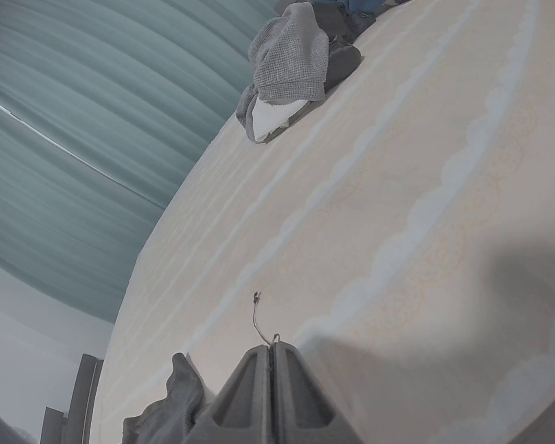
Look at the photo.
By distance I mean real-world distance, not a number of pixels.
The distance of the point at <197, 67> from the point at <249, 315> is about 61.2 inches.
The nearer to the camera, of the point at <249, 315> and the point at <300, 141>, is the point at <249, 315>.
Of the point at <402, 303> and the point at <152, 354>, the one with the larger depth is the point at <152, 354>.
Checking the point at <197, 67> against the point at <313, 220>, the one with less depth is the point at <313, 220>.
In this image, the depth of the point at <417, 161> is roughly 4.3 inches.
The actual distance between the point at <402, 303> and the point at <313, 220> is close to 3.3 inches.
